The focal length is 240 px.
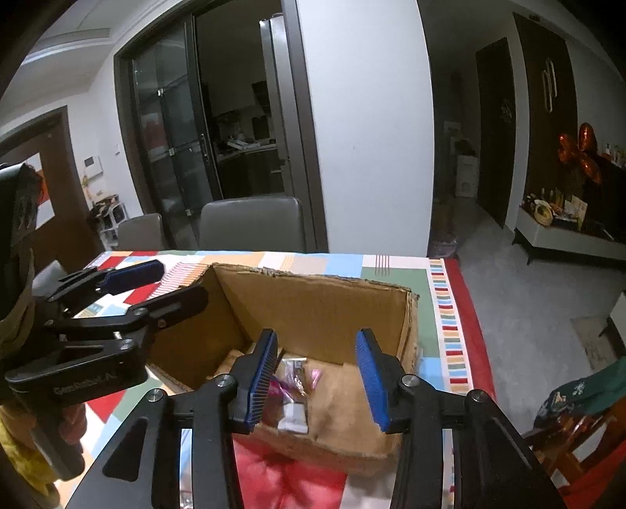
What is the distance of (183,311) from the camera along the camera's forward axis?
0.389 feet

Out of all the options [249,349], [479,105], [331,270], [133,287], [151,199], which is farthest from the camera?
[479,105]

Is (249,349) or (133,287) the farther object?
(249,349)

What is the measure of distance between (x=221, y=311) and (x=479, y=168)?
345.1cm

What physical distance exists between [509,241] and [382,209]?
164.9 centimetres

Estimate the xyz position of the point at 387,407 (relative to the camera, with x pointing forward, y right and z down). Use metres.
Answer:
(0.069, 0.024, 0.046)

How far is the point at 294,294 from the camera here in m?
0.25

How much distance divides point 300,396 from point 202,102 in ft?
5.48

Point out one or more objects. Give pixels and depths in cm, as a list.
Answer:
- bar (295, 413): 24.1 cm
- candy (301, 376): 29.2 cm

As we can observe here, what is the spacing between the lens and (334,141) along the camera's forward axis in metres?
1.09

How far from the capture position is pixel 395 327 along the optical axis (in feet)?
0.76

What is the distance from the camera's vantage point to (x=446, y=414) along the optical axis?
0.06m

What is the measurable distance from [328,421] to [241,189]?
361.0cm

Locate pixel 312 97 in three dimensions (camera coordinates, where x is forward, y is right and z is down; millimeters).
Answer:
(969, -20, -847)

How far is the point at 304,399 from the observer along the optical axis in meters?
0.27

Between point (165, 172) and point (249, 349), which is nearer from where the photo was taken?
point (249, 349)

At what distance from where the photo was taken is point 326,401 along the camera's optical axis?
0.26 m

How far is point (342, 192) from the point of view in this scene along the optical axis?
1.25 metres
